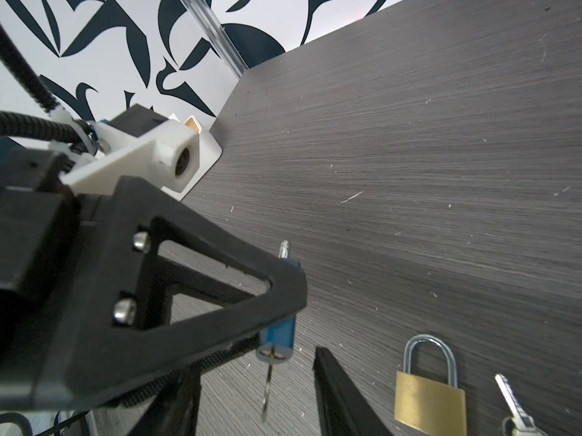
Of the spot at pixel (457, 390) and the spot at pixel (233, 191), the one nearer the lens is the spot at pixel (457, 390).
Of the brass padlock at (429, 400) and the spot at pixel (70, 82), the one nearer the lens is the brass padlock at (429, 400).
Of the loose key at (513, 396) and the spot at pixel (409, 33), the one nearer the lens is the loose key at (513, 396).
